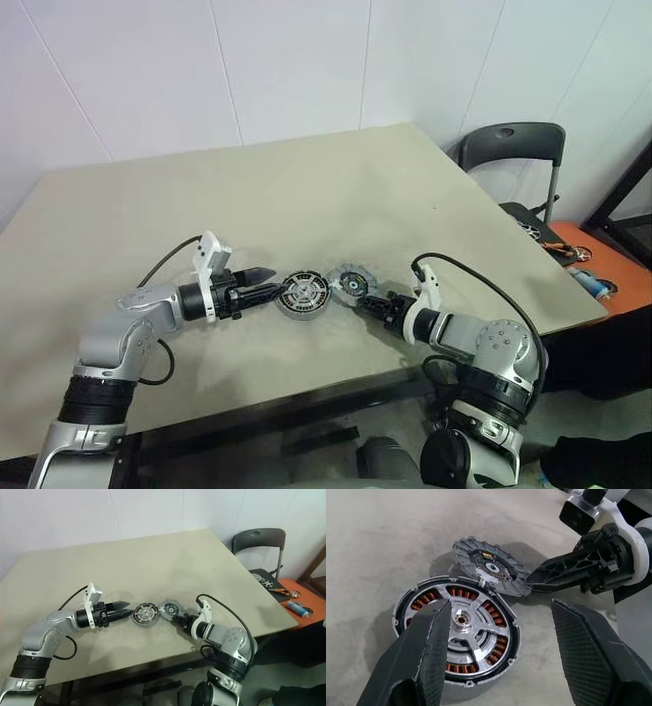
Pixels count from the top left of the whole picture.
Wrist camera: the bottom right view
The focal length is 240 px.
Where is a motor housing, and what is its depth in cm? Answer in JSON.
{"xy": [457, 636], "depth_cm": 14.5}
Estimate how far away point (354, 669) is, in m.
0.127
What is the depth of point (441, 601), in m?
0.116
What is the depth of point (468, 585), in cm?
17.9
